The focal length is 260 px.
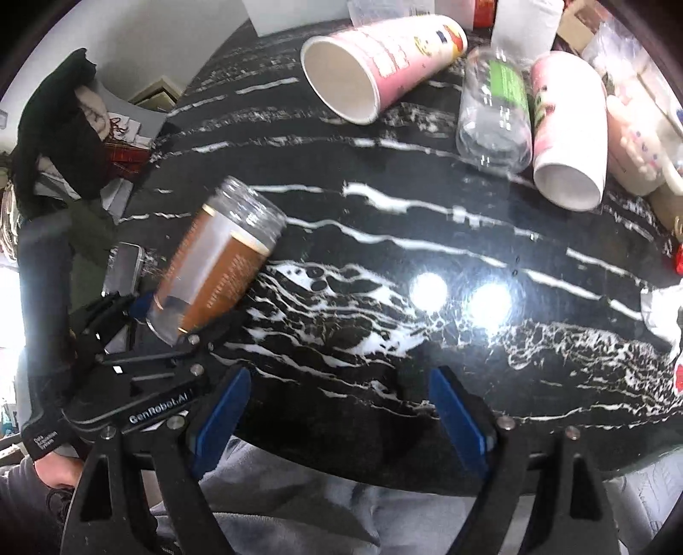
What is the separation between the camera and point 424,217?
0.180 metres

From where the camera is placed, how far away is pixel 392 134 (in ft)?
0.635

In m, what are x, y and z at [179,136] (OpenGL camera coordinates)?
(-0.222, 0.218, -0.263)

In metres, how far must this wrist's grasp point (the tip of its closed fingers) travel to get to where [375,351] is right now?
0.053

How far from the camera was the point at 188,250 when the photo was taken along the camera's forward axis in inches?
5.90

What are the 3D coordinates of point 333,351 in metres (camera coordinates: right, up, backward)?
(-0.004, -0.041, -0.183)

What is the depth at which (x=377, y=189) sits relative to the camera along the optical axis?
19.0 cm

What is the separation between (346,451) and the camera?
0.563ft

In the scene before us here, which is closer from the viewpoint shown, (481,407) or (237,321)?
(481,407)

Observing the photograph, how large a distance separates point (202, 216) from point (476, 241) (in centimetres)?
19.0

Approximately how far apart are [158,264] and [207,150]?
142mm

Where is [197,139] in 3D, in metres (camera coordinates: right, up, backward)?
(-0.178, 0.195, -0.251)

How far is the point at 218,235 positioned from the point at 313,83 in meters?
0.172

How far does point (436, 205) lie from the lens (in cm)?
17.9

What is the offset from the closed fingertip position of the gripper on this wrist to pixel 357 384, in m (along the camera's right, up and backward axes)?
(0.011, -0.026, -0.047)

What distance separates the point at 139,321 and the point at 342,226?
247mm

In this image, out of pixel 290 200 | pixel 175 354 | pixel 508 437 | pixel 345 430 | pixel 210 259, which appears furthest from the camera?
pixel 290 200

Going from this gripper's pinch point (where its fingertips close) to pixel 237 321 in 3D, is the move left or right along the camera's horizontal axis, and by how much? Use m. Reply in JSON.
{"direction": "left", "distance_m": 0.074}

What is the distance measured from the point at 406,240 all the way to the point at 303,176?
103 millimetres

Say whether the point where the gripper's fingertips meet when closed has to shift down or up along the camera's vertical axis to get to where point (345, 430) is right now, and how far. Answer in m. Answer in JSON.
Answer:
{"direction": "down", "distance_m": 0.063}

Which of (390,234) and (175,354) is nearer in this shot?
(175,354)

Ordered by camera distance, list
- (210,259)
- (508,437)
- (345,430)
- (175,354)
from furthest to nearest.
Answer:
(345,430)
(210,259)
(175,354)
(508,437)

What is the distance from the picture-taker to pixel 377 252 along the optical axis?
0.184 metres

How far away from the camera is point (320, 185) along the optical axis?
0.201 meters

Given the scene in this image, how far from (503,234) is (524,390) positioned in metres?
0.117

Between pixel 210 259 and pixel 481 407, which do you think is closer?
pixel 481 407

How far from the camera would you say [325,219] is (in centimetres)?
19.7
